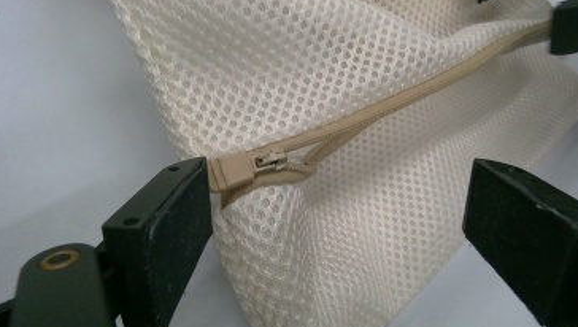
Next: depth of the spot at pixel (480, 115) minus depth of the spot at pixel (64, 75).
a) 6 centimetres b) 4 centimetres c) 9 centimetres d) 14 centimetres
b)
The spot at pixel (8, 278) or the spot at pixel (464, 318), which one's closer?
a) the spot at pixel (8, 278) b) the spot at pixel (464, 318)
a)
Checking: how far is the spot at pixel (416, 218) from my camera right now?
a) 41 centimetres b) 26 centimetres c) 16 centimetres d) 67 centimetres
c)
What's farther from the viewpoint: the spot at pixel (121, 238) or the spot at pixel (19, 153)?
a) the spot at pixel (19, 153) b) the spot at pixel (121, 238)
a)
